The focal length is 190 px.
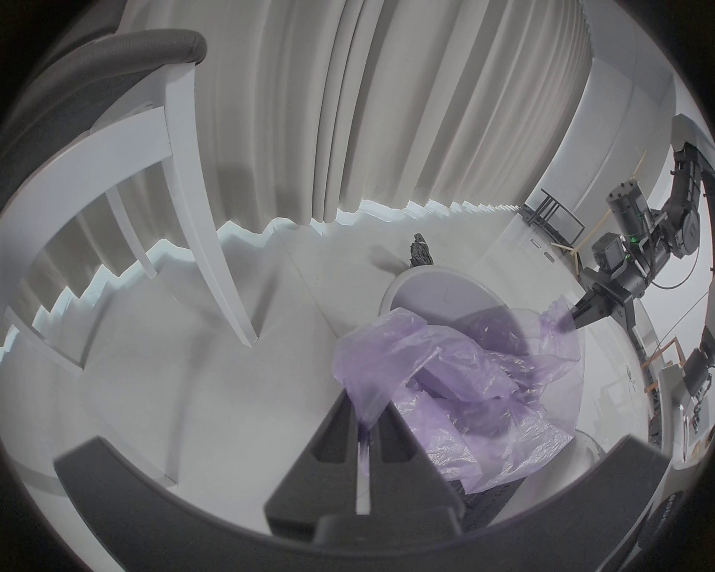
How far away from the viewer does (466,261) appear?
0.752 meters

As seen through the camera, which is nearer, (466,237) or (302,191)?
(302,191)

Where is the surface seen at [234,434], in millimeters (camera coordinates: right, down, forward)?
(-211, 252, 243)

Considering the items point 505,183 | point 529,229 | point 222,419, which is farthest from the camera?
point 529,229

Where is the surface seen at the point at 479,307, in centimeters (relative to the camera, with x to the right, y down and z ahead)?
(19.4, 3.2, 27.7)

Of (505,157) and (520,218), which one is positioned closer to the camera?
(505,157)

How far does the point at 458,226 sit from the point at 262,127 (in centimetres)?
100.8

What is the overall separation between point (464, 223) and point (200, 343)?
1.294 m

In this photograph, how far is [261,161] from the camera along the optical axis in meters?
0.402

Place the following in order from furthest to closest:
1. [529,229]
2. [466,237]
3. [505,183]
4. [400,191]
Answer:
[529,229]
[505,183]
[466,237]
[400,191]

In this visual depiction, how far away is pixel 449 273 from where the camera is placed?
268mm

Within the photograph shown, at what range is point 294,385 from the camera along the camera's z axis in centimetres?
32.9

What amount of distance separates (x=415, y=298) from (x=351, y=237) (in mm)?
436

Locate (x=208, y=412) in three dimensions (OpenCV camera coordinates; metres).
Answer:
(-0.267, 0.224, 0.251)

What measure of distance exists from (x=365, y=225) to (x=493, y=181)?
1133 millimetres

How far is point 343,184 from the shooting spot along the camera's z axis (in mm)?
626

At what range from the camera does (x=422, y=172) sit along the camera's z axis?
776 mm

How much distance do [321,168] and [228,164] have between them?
0.251 meters

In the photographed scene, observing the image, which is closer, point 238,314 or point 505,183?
point 238,314

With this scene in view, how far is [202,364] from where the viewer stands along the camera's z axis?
300mm

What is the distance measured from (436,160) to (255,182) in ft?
2.432

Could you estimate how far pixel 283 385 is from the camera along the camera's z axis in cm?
32.5

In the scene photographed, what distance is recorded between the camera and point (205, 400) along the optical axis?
0.859ft
